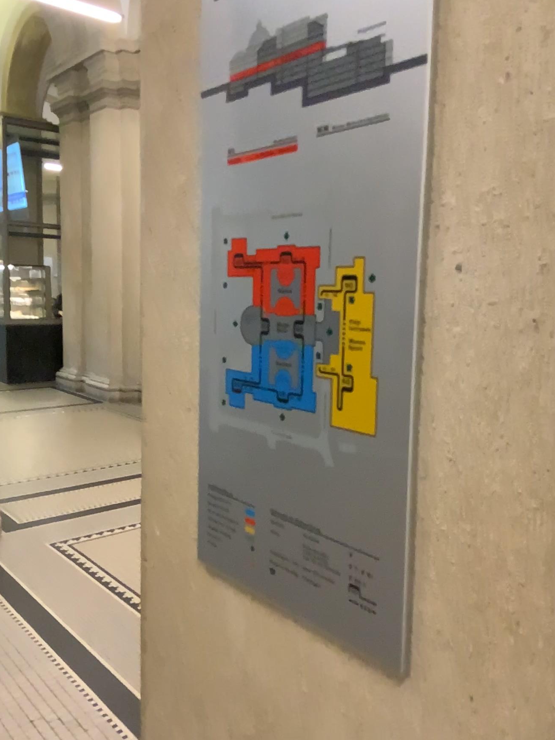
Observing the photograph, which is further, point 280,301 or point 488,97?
point 280,301

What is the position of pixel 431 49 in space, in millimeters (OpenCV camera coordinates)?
(162, -339, 703)

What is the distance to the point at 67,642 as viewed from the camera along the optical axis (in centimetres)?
304

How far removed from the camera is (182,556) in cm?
116

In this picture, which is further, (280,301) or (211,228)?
(211,228)

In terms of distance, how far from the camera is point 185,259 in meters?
1.08

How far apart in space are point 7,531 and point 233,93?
404 centimetres

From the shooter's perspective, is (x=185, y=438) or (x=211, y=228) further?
(x=185, y=438)

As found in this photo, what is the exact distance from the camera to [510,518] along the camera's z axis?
671 mm

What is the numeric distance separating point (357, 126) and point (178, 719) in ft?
3.36

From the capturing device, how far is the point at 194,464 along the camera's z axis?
3.59ft

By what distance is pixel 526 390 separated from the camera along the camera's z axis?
2.13 ft

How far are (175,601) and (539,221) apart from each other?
0.89 metres

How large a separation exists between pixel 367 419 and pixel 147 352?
55 cm

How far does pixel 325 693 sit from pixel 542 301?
1.96 ft

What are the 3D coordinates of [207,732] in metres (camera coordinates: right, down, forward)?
(-0.12, 0.60, 1.13)

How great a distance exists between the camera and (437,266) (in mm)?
720

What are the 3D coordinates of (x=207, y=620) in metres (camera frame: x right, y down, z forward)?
(-0.11, 0.41, 1.11)

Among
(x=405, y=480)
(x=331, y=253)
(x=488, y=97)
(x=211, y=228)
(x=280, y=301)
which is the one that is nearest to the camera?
(x=488, y=97)

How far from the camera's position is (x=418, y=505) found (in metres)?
0.76

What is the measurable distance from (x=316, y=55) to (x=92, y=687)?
8.61 ft

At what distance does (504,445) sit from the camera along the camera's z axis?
0.67 m

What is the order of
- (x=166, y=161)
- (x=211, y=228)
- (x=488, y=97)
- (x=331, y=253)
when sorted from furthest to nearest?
(x=166, y=161), (x=211, y=228), (x=331, y=253), (x=488, y=97)
